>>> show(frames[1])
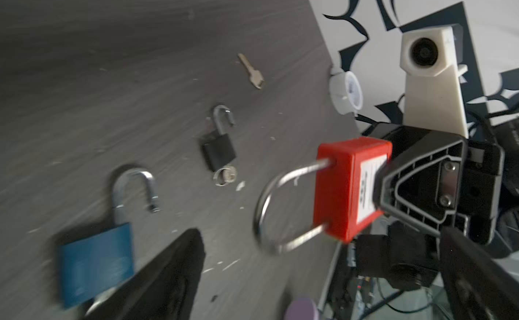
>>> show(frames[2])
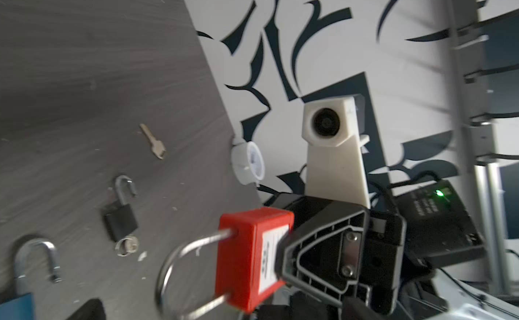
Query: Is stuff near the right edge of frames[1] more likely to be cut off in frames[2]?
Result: No.
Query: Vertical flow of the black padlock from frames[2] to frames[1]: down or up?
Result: Up.
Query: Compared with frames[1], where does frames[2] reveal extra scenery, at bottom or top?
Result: Top.
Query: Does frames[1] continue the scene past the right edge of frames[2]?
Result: No.
